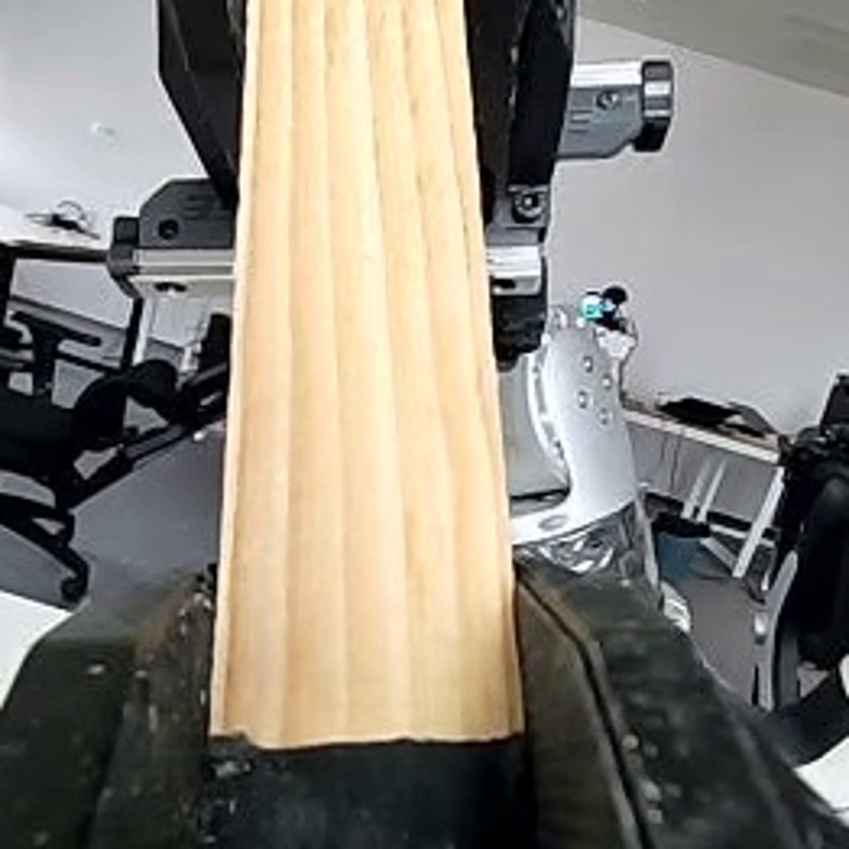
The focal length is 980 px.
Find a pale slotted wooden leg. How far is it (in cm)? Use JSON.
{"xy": [364, 565], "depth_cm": 9.1}
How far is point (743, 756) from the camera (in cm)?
6.1
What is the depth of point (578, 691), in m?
0.071
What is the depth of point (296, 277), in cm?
11.0
